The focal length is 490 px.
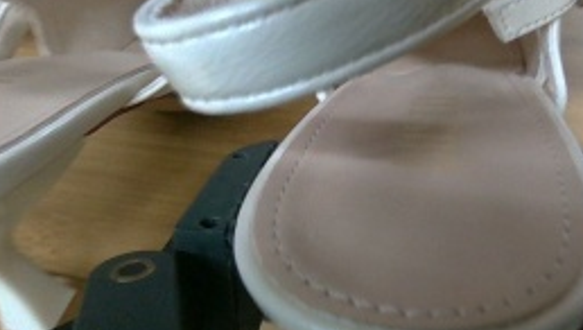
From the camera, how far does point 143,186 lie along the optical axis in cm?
17.7

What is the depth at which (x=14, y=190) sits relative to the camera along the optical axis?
99 millimetres

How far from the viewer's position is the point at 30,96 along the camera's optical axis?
4.46 inches

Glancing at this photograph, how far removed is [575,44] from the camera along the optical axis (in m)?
0.185

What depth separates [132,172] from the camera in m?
0.183

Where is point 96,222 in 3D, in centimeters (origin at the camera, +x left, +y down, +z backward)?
(6.2, 1.8, -17.1)

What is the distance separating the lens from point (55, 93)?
114mm

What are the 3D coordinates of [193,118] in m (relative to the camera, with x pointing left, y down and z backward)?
(0.037, -0.018, -0.196)

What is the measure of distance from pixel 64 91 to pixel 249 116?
0.274 ft

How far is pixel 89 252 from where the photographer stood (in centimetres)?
16.3

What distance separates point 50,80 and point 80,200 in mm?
67

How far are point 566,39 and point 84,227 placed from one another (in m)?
0.194

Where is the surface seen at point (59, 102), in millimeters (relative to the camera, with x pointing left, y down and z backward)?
(48, -13, -111)

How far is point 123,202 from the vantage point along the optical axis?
174 millimetres

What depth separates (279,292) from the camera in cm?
6.8
